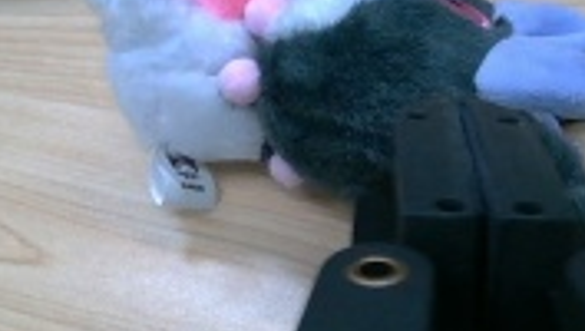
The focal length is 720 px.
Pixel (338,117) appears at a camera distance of fourteen centimetres.
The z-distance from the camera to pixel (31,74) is twenty-three centimetres.
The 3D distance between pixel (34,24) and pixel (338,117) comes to fifteen centimetres.
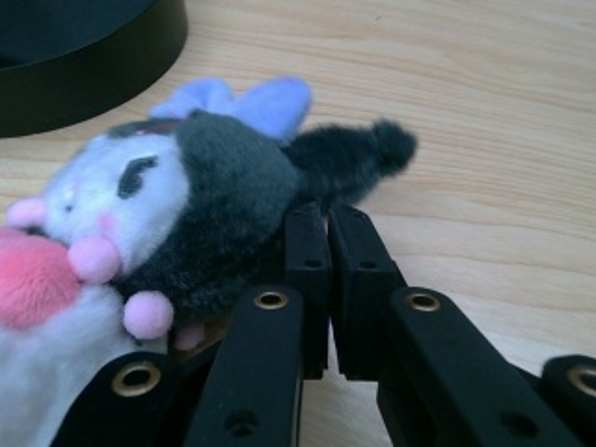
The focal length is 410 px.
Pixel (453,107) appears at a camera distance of eighteen centimetres.
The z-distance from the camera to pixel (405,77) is twenty centimetres.
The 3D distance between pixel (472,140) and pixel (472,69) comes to five centimetres.
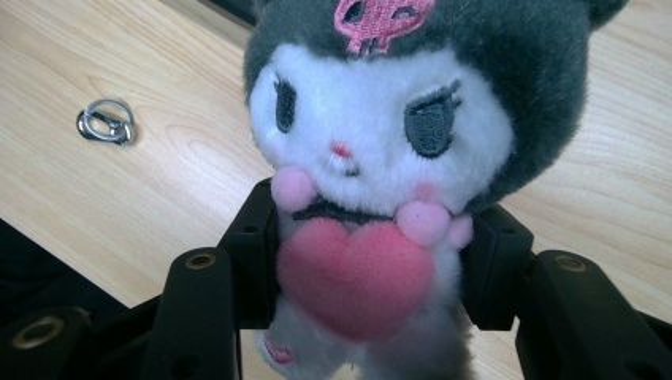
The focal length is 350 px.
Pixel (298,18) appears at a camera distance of seven centimetres.
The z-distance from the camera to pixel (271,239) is eight centimetres.
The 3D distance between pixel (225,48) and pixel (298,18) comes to twenty-one centimetres.
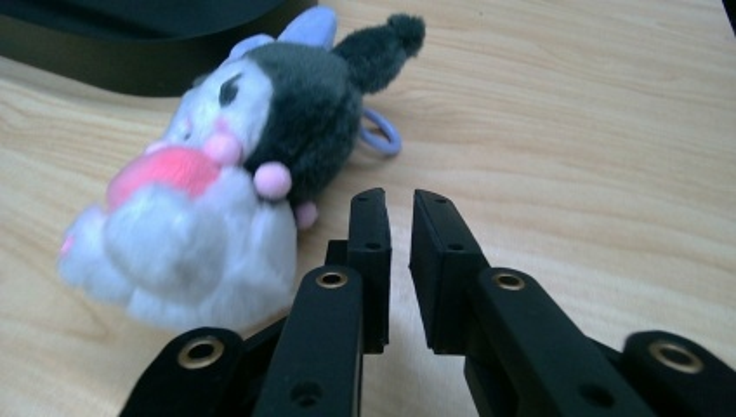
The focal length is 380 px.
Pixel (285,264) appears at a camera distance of eleven centimetres.
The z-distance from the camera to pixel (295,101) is eleven centimetres.
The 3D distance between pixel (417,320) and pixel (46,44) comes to twenty-one centimetres.
